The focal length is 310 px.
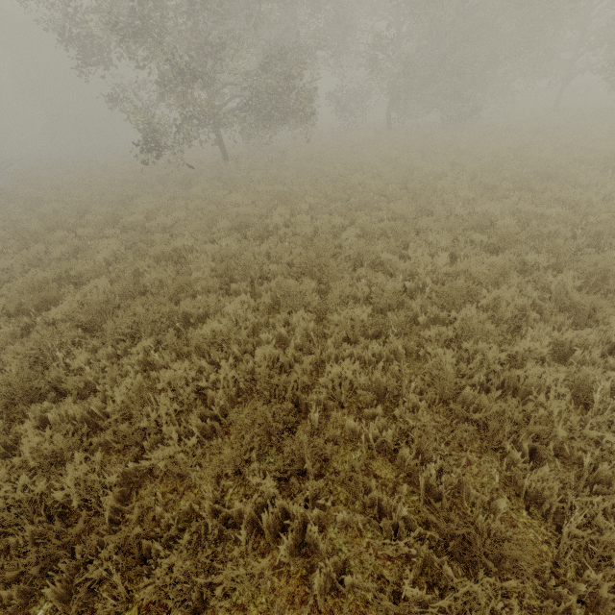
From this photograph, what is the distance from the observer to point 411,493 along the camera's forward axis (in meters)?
3.10

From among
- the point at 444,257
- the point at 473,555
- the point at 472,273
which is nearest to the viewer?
the point at 473,555

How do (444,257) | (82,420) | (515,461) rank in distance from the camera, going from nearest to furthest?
(515,461)
(82,420)
(444,257)

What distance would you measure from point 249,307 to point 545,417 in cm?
466

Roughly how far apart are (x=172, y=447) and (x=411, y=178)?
12.7 meters

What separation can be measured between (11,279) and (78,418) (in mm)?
6722

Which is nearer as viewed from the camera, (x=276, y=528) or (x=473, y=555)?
(x=473, y=555)

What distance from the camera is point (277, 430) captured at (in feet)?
11.5

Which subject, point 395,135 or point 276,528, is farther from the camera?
point 395,135

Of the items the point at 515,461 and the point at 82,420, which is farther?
the point at 82,420

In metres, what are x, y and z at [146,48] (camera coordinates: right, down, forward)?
(-7.45, -11.99, 14.24)

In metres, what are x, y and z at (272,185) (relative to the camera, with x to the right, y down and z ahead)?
(-1.45, -5.03, 12.73)

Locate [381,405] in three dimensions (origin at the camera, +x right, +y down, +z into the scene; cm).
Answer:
(96, 128, 400)

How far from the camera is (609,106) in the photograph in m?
22.8

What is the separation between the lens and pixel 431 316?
16.5 feet

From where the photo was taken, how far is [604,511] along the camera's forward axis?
2615mm

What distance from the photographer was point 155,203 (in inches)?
522

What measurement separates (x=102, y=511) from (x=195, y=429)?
108 cm

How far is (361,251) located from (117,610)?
250 inches

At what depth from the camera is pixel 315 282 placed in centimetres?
638

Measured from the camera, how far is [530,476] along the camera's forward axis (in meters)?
2.82

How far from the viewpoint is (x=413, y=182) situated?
1082 cm
